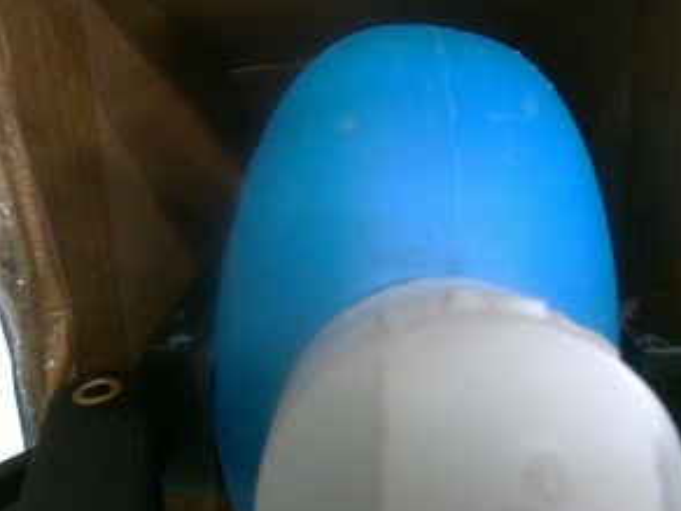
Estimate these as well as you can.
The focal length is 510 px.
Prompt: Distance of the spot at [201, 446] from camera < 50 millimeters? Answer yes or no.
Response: No

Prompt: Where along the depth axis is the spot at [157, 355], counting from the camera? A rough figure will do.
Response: About 85 millimeters

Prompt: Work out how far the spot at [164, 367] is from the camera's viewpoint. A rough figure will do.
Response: About 85 millimeters

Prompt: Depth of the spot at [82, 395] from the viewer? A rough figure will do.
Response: About 79 millimeters

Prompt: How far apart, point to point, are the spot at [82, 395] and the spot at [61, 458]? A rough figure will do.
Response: About 13 millimeters

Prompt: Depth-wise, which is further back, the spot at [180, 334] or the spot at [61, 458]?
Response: The spot at [180, 334]

